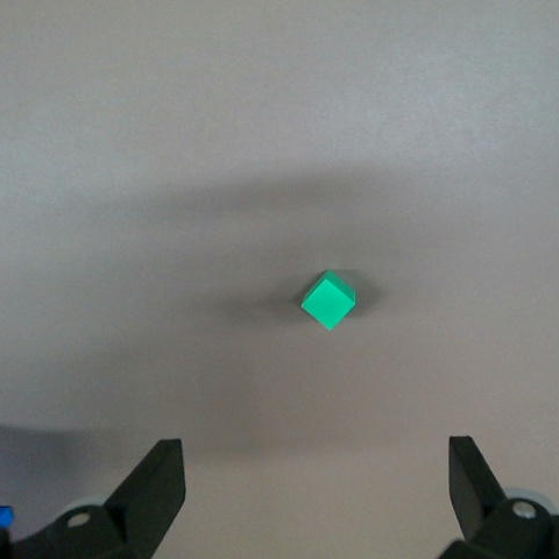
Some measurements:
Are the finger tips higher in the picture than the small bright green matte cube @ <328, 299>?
no
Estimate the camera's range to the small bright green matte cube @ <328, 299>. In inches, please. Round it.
16 inches
